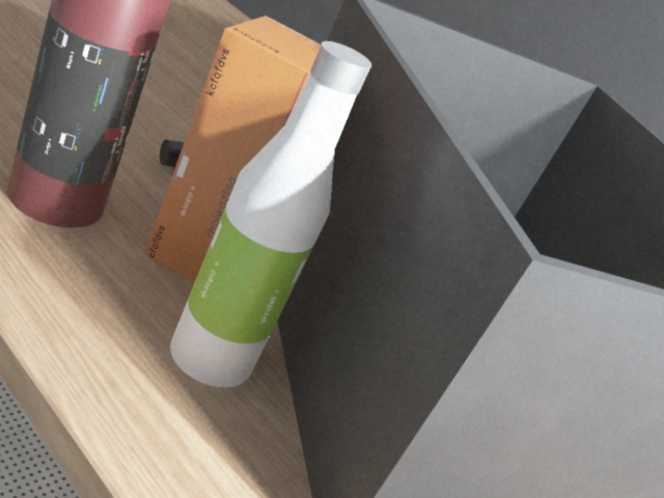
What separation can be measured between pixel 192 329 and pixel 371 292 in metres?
0.124

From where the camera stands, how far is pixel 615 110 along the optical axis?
0.691 metres

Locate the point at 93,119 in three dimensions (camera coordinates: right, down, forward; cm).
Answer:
(-16.8, -9.1, 54.3)

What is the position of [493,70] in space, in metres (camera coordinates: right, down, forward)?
(0.142, -0.158, 0.693)

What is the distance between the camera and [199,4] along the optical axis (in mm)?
1196

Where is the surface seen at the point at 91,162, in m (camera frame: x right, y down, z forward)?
(-0.176, -0.064, 0.564)

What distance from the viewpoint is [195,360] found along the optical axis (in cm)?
50.6

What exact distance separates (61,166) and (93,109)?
0.052 m

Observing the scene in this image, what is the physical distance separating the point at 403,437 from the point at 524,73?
0.421 metres

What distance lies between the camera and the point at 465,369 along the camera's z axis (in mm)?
360

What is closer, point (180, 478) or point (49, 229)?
point (180, 478)

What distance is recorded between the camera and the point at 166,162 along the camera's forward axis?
72.0 cm

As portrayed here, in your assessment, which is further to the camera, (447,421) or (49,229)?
(49,229)

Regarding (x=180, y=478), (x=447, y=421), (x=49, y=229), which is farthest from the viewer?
(x=49, y=229)

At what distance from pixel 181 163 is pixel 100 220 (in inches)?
3.98

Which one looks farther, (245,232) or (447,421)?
(245,232)

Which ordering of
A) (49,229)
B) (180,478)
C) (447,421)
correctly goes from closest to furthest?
1. (447,421)
2. (180,478)
3. (49,229)

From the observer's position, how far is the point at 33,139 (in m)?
0.554

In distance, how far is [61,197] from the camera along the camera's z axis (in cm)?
57.3

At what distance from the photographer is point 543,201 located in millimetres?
755

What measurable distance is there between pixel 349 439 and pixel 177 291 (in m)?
0.202

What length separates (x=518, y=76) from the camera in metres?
0.701

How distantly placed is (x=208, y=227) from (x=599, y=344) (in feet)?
1.007
